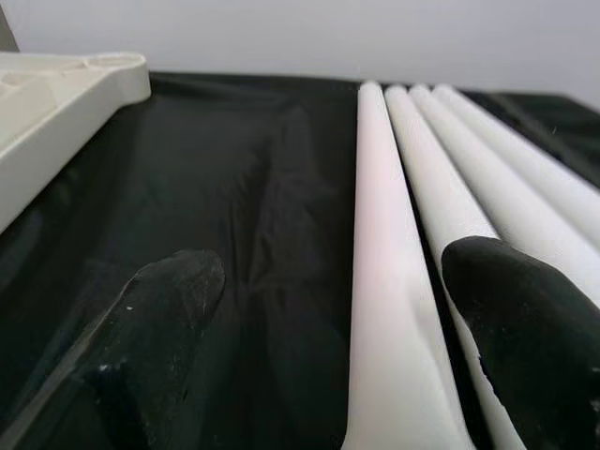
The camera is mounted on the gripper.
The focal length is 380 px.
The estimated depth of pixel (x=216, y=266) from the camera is 9.6 centimetres.
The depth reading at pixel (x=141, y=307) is 6.6 centimetres.
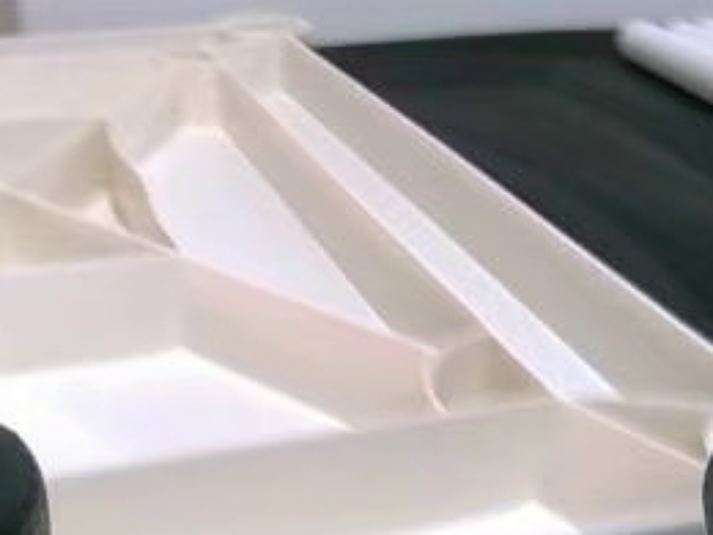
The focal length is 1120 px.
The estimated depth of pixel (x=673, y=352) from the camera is 27.7 centimetres.
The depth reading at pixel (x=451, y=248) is 38.8 centimetres.
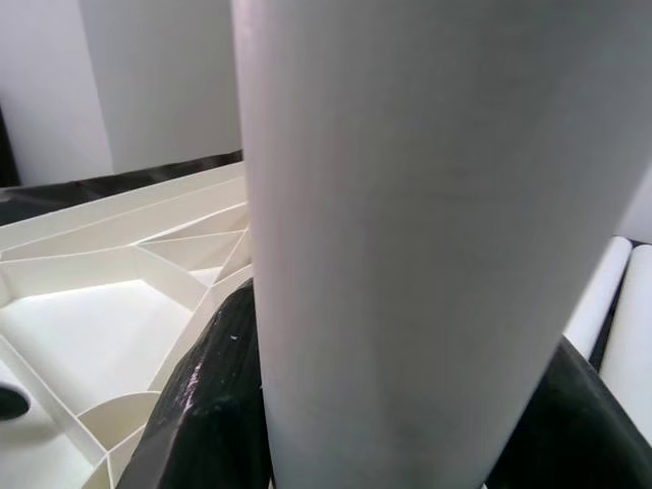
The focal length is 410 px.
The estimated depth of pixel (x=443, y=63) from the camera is 4.1 centimetres.
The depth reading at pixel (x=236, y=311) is 6.9 centimetres.
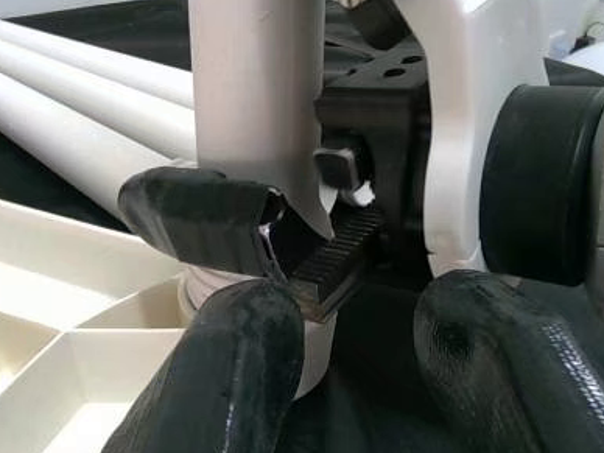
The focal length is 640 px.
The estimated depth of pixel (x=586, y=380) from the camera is 6.4 centimetres.
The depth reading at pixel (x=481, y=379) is 7.6 centimetres.
